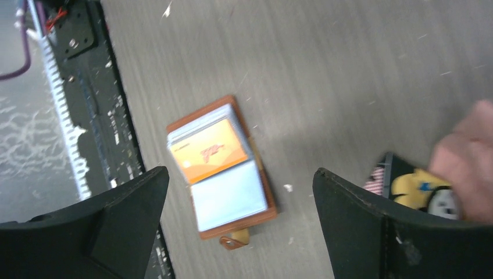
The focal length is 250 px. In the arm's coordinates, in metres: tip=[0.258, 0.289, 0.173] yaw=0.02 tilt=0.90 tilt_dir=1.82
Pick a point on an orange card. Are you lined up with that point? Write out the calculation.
Orange card: pixel (209, 151)
Where the gripper would land if it went straight down: (275, 157)
Offset right in the image: about -0.078 m
Offset up in the image: about 0.007 m
Image right, in the arm's axes = (cos(yaw), sin(yaw)) = (cos(0.02), sin(0.02)) = (1.000, 0.020)
Image up, in the arm's axes = (-sin(yaw), cos(yaw)) = (-0.020, 1.000)
Move = offset right * image right + offset up * image up = -0.078 * (1.000, 0.020) + 0.007 * (-0.020, 1.000) = (-0.078, 0.005) m
Target = tip + move = (0.258, 0.289) + (-0.078, 0.005) = (0.180, 0.294) m
Distance to move = sqrt((-0.078)^2 + 0.005^2) = 0.078 m
Lined up (within 0.02 m)? 0.078 >= 0.02, so no
